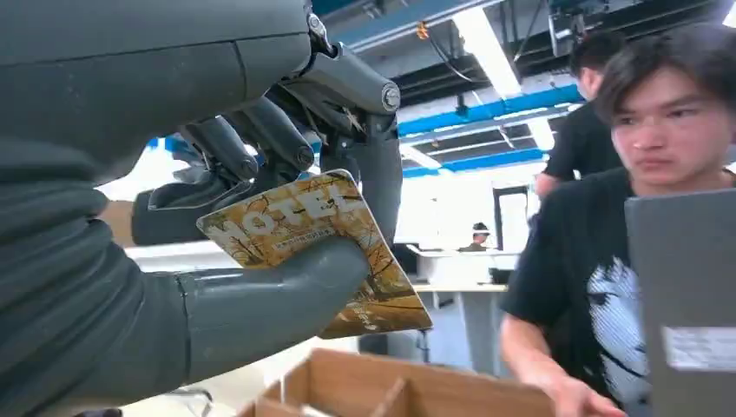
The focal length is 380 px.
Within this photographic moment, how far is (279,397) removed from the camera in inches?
10.51

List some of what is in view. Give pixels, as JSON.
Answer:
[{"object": "yellow-brown printed card", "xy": [299, 222]}, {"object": "box", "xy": [391, 386]}]
